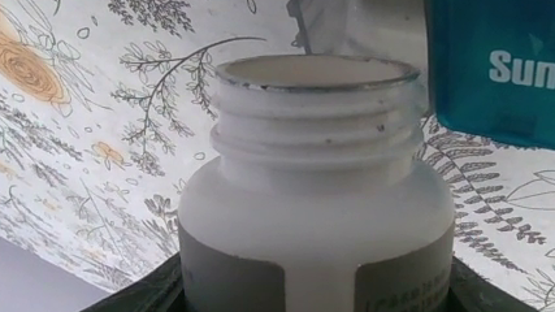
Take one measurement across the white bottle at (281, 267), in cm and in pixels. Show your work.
Actual span ~ 4.4 cm
Opposite edges: (183, 267), (449, 267)
Span in pixels = 449 - 183 = 266 px
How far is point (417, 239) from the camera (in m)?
0.09
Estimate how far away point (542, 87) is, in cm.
9.1
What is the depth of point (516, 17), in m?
0.09
